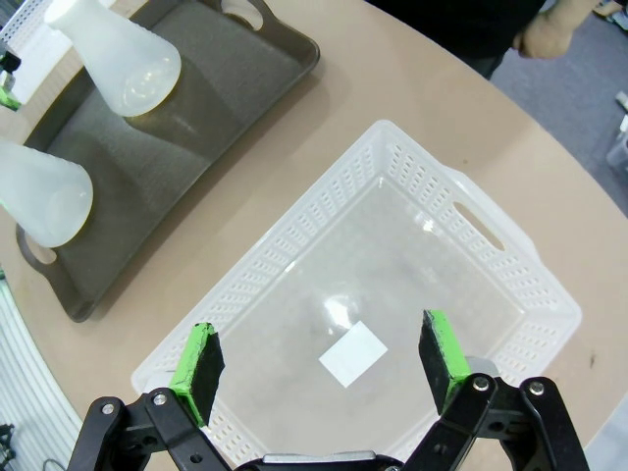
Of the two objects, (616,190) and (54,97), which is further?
(616,190)

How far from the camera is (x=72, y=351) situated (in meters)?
0.346

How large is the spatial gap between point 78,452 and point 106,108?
438 mm

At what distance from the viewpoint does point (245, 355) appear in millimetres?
313

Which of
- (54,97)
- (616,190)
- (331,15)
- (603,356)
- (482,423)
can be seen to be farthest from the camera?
(616,190)

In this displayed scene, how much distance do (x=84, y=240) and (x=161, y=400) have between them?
0.352 m

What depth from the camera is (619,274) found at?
0.877ft

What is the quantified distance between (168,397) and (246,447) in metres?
0.245

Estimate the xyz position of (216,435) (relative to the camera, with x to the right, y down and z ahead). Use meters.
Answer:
(-0.087, 0.170, 0.276)

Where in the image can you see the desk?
(412, 88)

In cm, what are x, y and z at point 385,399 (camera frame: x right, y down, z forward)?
(6.2, 13.8, 29.0)

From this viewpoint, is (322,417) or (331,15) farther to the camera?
(331,15)

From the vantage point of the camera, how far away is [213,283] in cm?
32.9

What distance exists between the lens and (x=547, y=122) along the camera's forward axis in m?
1.172

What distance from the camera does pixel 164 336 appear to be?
33.0 cm

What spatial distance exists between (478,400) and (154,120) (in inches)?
15.89

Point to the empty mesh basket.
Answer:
(472, 245)

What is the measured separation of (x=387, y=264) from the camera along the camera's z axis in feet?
1.003

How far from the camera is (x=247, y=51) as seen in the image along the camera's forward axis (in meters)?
0.354
